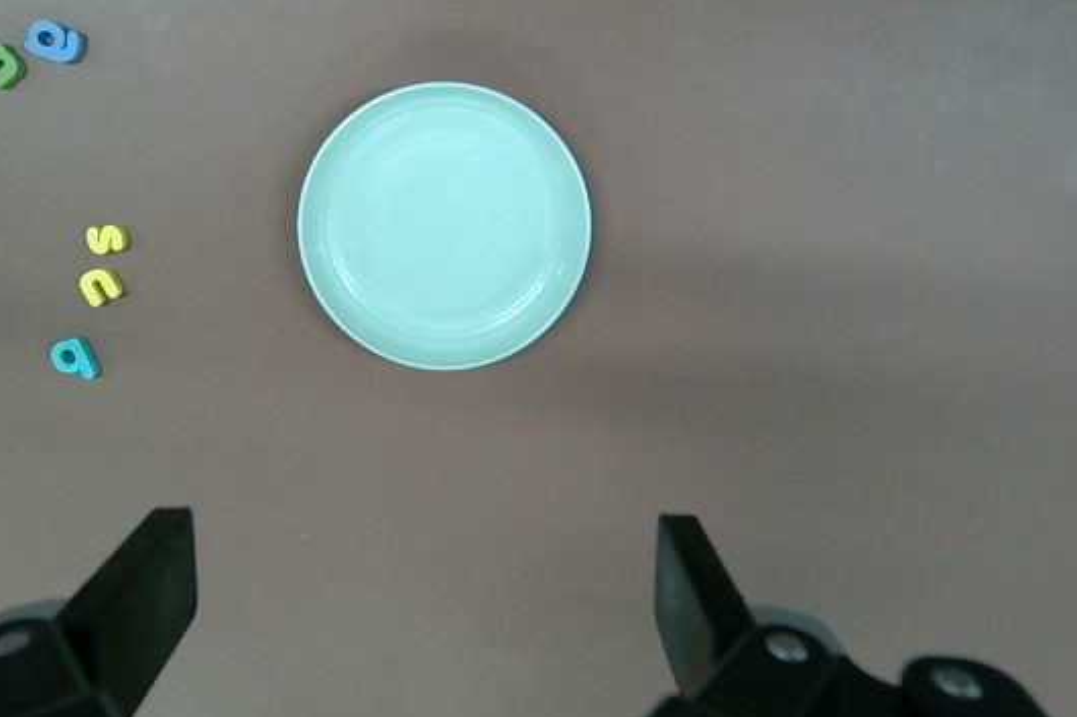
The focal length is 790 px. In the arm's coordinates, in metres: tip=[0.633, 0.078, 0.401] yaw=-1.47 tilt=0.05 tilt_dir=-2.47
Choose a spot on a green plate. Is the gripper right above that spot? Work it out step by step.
Green plate: at (446, 216)
Spot straight below the gripper: (449, 243)
Gap right in the image ≈ -0.002 m
Gap up in the image ≈ 0.019 m
Image right, in the arm's axes = (cos(yaw), sin(yaw)) = (cos(-1.47), sin(-1.47)) = (0.101, -0.995)
Image up, in the arm's axes = (-sin(yaw), cos(yaw)) = (0.995, 0.101)
Move = gap right · image right + gap up · image up = -0.002 · (0.101, -0.995) + 0.019 · (0.995, 0.101) = (0.019, 0.004) m
New position = tip + move = (0.633, 0.078) + (0.019, 0.004) = (0.652, 0.082) m
Distance to move = √(0.019² + 0.004²) = 0.019 m
Lined up (within 0.02 m)? 0.019 < 0.02, so yes
